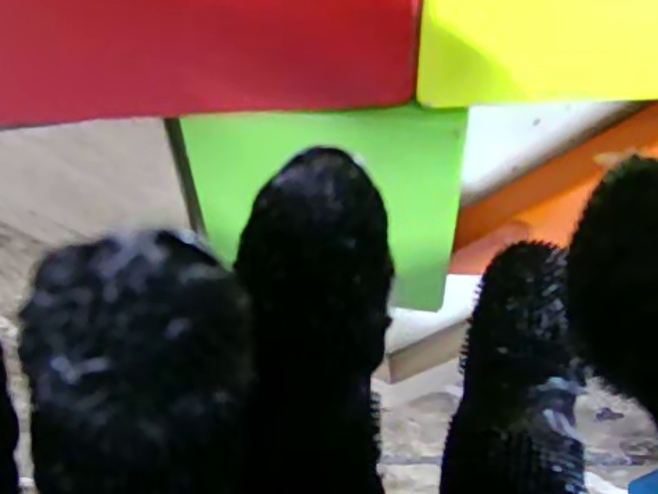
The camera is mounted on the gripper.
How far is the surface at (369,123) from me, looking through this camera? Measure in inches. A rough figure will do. It's 5 in away.
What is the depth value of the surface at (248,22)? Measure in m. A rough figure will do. 0.11 m from the camera.
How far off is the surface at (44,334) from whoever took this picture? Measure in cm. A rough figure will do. Around 7 cm.
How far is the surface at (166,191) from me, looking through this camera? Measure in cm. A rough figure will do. The camera is 15 cm from the surface at (166,191).
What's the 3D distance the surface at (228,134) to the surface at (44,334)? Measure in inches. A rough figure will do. roughly 3 in
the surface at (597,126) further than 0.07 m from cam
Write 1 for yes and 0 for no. 1
